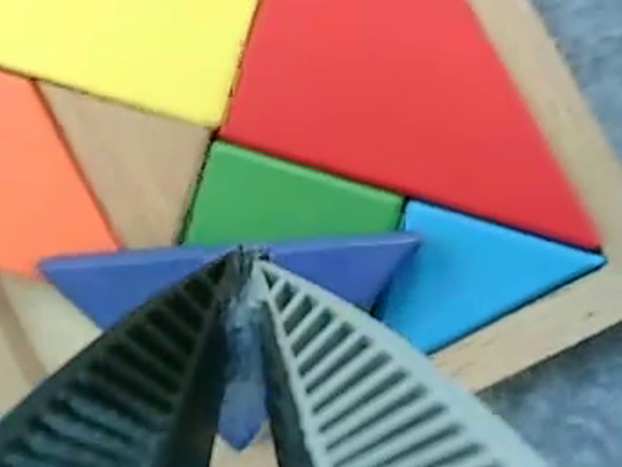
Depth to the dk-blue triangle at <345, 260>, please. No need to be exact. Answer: Approximately 14 cm.
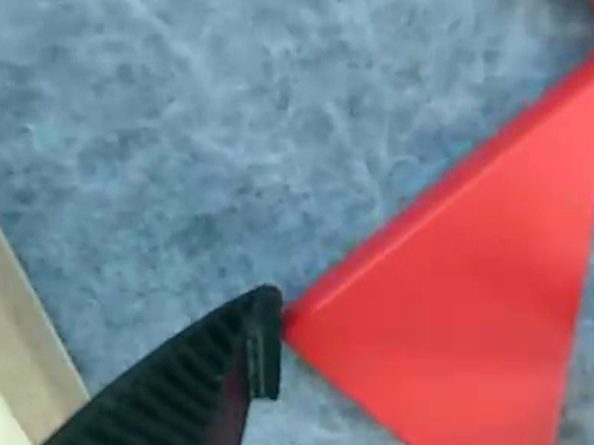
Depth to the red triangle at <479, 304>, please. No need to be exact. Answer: Approximately 11 cm.
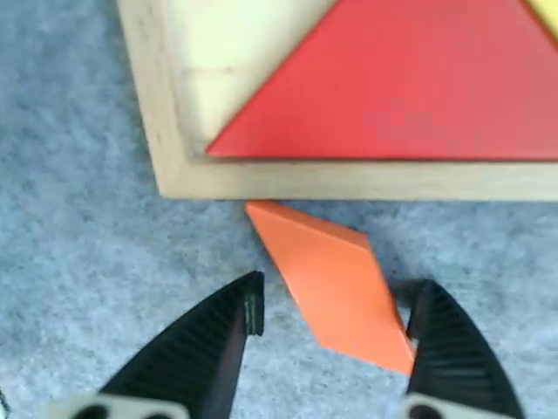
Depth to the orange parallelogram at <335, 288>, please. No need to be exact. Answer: Approximately 11 cm.
